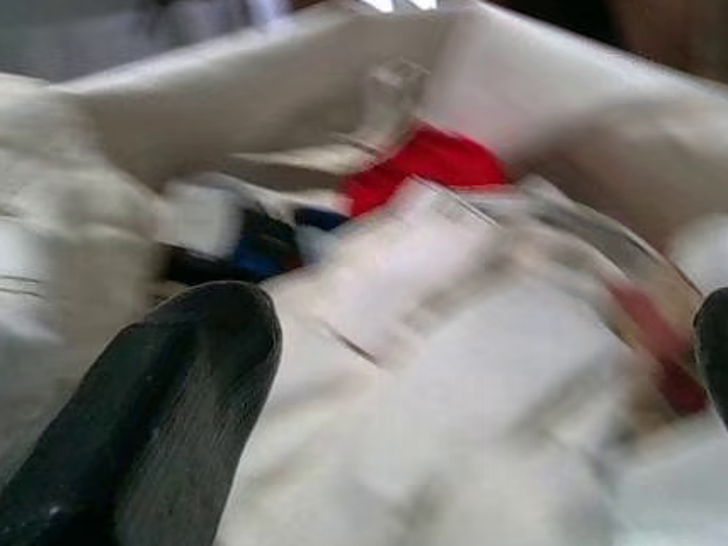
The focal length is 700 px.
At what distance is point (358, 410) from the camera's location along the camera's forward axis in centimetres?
23.0

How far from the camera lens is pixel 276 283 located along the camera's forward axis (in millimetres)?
352

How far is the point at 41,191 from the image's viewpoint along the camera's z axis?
0.246 meters

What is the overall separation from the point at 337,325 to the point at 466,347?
0.056 metres

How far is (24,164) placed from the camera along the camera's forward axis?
25.6 cm

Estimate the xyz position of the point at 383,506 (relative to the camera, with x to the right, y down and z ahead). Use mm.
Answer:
(6, 64, 195)

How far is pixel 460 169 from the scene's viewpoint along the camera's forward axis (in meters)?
0.400

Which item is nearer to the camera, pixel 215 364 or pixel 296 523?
pixel 215 364

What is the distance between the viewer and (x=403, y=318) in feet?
0.841

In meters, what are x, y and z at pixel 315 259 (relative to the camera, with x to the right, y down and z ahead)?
(-0.023, -0.007, 0.353)

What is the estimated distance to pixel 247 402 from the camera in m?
0.099

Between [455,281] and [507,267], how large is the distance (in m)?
0.031

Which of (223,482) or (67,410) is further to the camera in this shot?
(223,482)

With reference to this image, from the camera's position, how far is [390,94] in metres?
0.424

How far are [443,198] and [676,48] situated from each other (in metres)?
0.630

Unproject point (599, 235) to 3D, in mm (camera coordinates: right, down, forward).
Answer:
(126, -20, 361)

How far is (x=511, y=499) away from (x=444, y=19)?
29.9 cm

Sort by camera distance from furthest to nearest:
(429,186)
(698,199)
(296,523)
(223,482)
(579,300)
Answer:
1. (429,186)
2. (698,199)
3. (579,300)
4. (296,523)
5. (223,482)

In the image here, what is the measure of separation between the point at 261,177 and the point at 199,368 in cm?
35.5

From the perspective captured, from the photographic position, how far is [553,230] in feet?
1.050

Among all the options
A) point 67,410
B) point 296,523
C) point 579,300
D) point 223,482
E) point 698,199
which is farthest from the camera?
point 698,199

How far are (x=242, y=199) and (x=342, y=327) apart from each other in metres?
0.172
